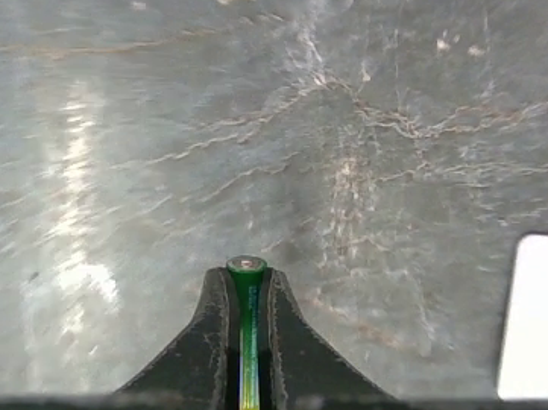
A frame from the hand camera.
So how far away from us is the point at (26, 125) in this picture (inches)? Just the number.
7.4

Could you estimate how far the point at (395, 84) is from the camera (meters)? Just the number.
0.188

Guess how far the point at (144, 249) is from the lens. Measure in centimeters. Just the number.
19.8

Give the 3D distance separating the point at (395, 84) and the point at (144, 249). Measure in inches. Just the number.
3.8

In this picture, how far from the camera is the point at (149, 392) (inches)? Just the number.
3.0

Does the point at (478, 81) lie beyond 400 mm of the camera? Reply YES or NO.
NO

